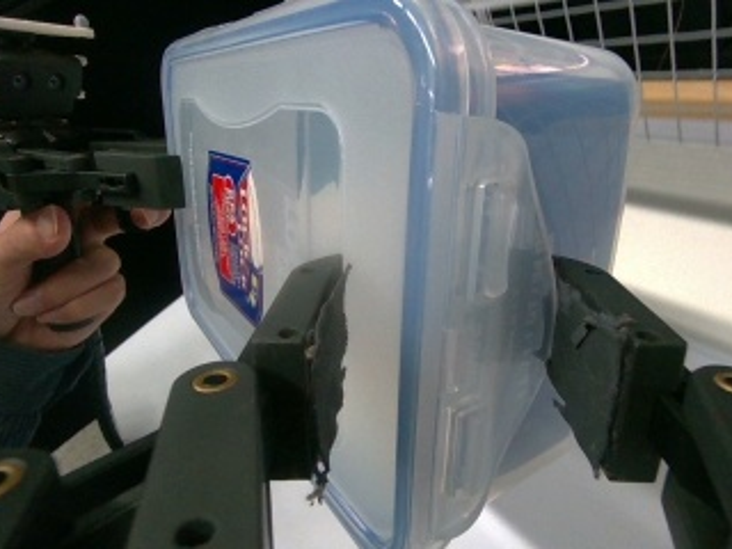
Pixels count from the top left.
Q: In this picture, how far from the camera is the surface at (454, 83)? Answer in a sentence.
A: In camera coordinates, the surface at (454, 83) has a depth of 7.5 centimeters.
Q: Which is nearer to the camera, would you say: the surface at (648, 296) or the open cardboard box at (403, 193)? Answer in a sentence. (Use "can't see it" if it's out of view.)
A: can't see it
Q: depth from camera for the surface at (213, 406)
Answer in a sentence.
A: The image puts the surface at (213, 406) at a depth of 6.1 centimeters.
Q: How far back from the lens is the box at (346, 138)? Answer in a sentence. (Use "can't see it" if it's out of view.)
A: Along the camera's viewing axis, the box at (346, 138) is 10.1 centimeters out.
